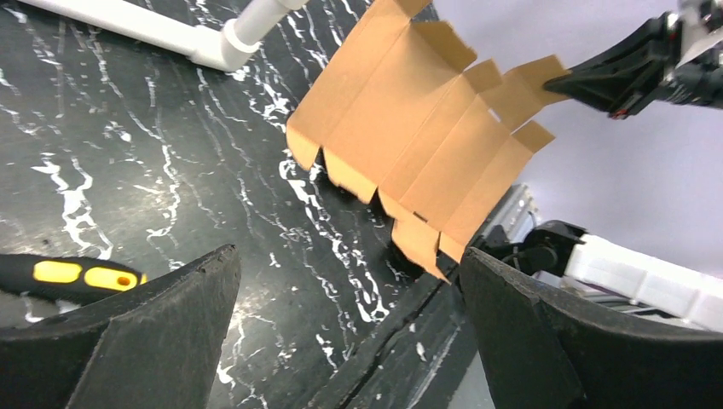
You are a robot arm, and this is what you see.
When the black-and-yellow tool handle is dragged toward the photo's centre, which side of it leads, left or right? right
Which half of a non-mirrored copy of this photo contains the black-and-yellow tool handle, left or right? left
